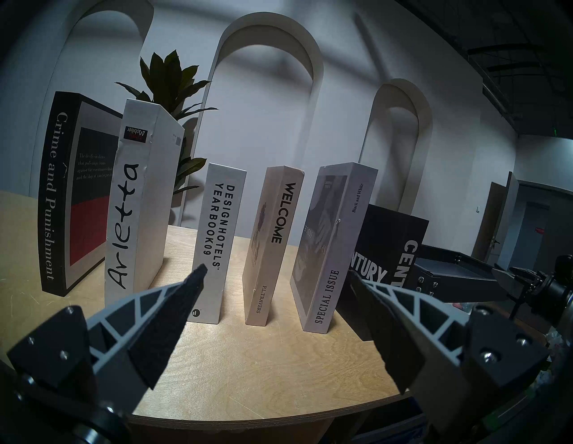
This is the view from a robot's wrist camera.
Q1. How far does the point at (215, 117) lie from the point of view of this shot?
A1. 160 cm

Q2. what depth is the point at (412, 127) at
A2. 211 cm

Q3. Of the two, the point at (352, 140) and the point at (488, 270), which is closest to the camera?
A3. the point at (488, 270)

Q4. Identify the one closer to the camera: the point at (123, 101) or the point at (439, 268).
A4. the point at (439, 268)

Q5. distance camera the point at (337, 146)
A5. 171 cm

